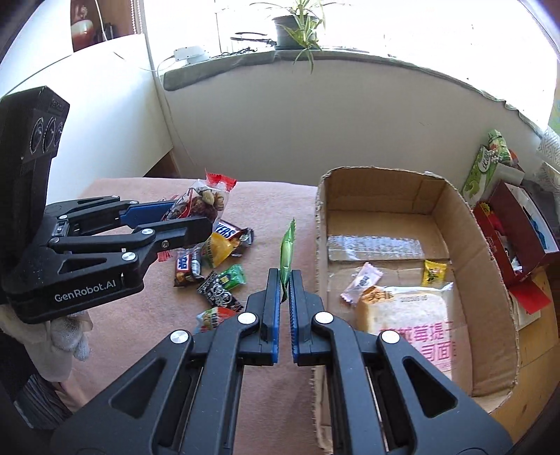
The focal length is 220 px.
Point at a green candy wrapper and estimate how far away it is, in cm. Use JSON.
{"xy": [232, 277], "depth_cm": 20.6}
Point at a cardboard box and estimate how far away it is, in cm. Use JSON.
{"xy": [415, 215], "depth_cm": 24.7}
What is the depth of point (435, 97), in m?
0.433
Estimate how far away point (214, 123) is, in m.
0.665
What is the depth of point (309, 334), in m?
0.073
